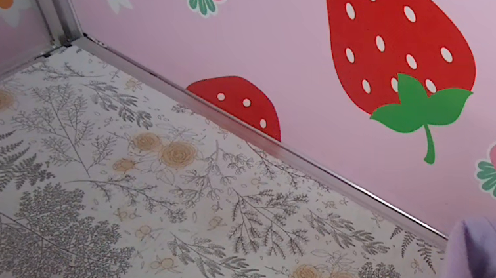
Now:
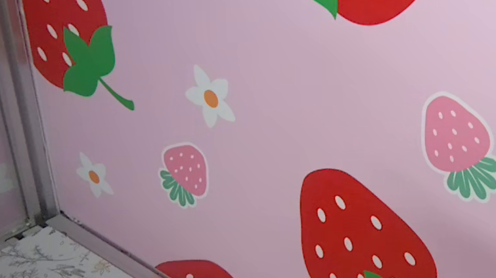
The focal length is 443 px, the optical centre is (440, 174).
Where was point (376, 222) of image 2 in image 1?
[409, 14]
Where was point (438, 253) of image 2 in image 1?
[478, 45]
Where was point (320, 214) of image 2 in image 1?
[349, 10]
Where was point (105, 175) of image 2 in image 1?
out of view
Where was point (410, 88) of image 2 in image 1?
out of view
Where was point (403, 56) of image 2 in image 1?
out of view
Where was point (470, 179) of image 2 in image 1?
out of view
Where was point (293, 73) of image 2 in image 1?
out of view
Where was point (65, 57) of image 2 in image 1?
out of view
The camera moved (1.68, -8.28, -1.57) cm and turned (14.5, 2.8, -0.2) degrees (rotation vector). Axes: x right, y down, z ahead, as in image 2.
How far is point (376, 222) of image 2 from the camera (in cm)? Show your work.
Same point in image 1: (409, 14)
Lens distortion: small, but non-square pixels can throw off triangulation
Depth by eye ≈ 46.6 cm
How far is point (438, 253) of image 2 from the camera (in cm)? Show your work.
Same point in image 1: (478, 45)
Lens distortion: small, but non-square pixels can throw off triangulation
Depth by eye ≈ 45.2 cm
